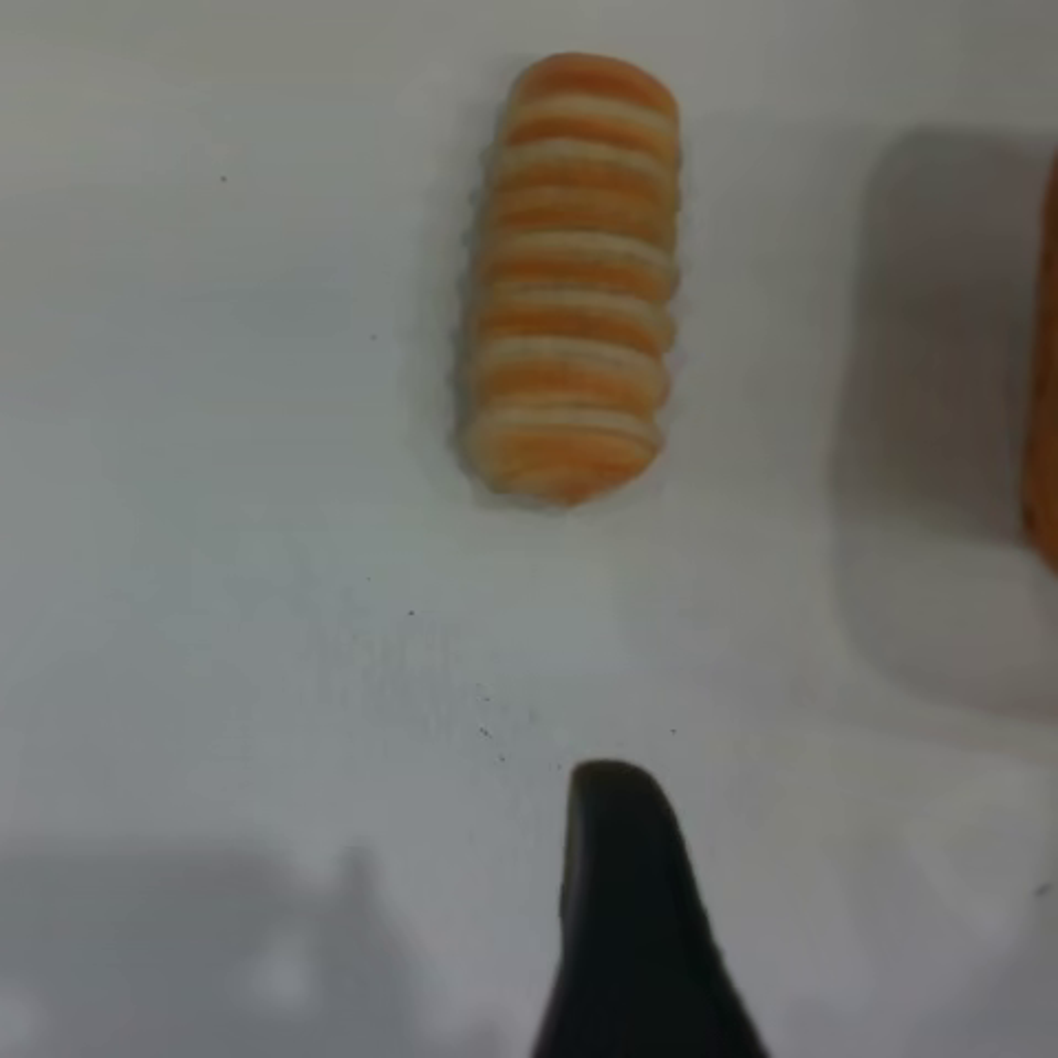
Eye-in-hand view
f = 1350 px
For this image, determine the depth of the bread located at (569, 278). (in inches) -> 16.0 inches
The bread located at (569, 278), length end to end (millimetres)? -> 146 millimetres
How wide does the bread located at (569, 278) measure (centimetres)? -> 6.4 centimetres
